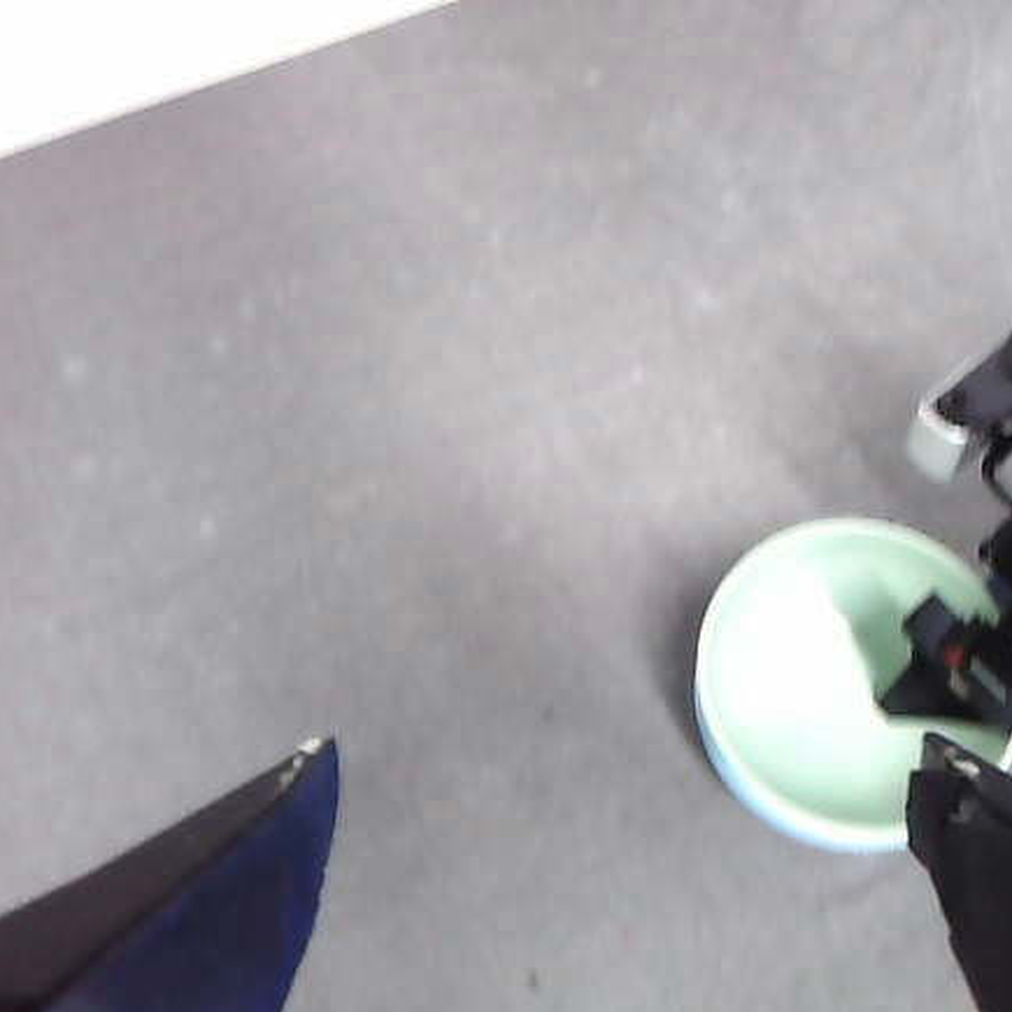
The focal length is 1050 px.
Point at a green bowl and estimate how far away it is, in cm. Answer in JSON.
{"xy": [803, 640], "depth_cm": 53.0}
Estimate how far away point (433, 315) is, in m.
0.647
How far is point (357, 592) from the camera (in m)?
0.552
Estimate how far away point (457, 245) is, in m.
0.677
